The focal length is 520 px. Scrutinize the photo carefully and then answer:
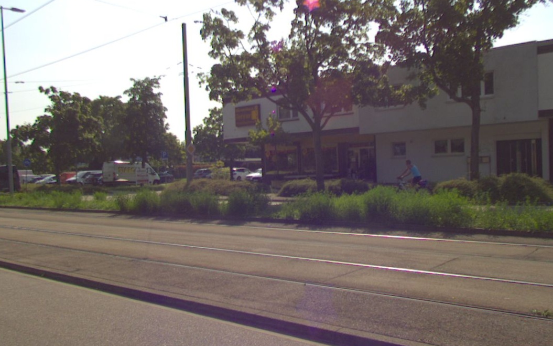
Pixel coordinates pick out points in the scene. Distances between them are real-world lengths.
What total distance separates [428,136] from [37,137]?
31.6 meters

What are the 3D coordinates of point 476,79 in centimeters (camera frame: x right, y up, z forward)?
(769, 349, 2036)

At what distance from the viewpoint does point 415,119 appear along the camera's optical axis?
2984 cm

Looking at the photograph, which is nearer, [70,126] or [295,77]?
[295,77]

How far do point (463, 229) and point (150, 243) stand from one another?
6.59 metres

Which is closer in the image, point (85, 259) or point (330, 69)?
point (85, 259)

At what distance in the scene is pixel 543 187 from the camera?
1931 cm

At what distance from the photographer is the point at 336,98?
2164 cm

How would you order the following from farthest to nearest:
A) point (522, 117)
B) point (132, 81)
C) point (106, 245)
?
1. point (132, 81)
2. point (522, 117)
3. point (106, 245)

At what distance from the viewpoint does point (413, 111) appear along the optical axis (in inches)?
1180

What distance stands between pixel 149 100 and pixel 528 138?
31.6 metres

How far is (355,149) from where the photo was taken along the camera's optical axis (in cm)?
3538

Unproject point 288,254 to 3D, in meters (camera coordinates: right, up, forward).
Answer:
(0.21, -1.37, 9.03)

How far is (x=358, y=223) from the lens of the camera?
1239 centimetres

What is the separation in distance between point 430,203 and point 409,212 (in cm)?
51

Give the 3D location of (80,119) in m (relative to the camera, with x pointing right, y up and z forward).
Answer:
(-15.98, 4.24, 42.39)

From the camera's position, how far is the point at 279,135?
3331 centimetres

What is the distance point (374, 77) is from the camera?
2841 centimetres

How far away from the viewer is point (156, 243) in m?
11.2

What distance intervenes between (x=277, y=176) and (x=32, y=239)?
72.4ft

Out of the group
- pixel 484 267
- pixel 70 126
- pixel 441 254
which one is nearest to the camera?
pixel 484 267

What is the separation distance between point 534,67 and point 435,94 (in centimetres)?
473

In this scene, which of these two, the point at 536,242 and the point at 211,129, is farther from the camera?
the point at 211,129
